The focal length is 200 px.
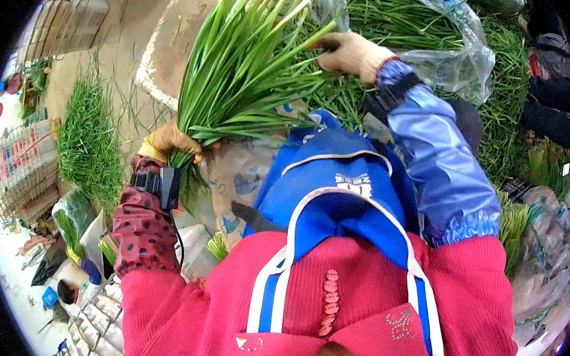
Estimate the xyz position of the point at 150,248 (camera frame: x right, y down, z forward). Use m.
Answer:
(-0.186, 0.094, 0.222)

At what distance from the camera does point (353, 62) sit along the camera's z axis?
0.255 metres

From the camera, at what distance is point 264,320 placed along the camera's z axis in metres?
0.123

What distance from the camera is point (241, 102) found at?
296mm

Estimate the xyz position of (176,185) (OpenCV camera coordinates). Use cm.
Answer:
(-17.8, 1.1, 30.0)

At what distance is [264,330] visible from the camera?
0.118 m

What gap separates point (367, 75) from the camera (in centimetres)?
24.8

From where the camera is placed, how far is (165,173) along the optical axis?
293 millimetres

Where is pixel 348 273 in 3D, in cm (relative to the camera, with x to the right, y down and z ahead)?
(6.0, 9.1, 17.4)

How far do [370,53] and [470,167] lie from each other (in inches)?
8.08

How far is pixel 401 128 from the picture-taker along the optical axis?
0.233m

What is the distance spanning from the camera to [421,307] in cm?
10.8

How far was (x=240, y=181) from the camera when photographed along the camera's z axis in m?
0.357

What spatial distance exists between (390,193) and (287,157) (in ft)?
0.606
